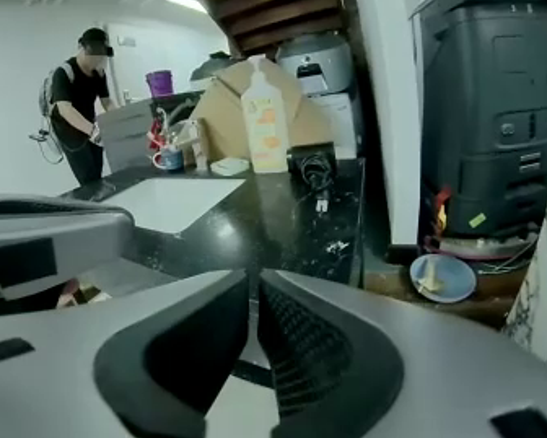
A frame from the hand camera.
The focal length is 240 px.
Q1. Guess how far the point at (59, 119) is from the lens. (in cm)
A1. 124.1 cm

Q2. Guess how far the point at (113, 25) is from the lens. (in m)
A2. 1.956 m

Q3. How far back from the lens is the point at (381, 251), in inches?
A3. 43.3 in

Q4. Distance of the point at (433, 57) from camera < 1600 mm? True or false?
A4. true

